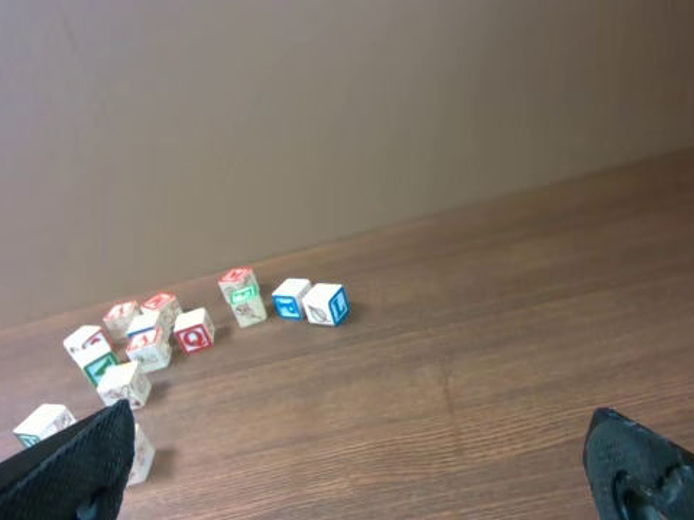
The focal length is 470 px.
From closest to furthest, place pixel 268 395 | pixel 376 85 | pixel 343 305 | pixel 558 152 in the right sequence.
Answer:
pixel 268 395 < pixel 343 305 < pixel 376 85 < pixel 558 152

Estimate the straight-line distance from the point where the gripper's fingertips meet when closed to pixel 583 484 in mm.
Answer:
224

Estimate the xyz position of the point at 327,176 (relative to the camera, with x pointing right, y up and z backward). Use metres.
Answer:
(-0.024, 0.105, -0.596)

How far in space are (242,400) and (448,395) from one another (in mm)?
171

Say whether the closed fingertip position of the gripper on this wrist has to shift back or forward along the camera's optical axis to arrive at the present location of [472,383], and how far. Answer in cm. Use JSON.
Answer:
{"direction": "forward", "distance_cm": 24.9}

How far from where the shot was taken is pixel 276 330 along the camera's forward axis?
476 millimetres

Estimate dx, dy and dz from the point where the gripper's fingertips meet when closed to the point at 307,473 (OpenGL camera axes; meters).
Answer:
(-0.029, -0.107, -0.217)

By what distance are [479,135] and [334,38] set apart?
211 mm

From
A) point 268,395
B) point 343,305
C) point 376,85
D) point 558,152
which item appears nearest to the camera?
point 268,395

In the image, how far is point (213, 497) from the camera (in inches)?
12.38

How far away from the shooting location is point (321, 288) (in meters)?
0.466

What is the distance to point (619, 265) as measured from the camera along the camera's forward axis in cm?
42.3

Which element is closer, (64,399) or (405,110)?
(64,399)

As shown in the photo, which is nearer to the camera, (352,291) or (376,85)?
(352,291)

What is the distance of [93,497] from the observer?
8.3cm

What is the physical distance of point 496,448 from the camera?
0.290 meters

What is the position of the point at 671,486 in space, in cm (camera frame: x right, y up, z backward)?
(4.9, -3.4, -6.9)

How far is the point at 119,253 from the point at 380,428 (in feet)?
1.505

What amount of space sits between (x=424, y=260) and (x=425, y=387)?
197mm

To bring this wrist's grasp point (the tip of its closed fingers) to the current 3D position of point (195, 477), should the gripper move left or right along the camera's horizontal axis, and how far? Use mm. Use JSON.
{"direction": "left", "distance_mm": 109}

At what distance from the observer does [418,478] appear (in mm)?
286

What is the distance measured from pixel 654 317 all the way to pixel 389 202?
13.44 inches

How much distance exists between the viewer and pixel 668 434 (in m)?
0.267

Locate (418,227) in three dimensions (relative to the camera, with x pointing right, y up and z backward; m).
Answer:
(0.093, 0.042, -0.603)

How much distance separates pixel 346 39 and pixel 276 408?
39.9cm

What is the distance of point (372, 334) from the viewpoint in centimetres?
42.7

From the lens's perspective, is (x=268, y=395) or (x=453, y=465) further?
(x=268, y=395)
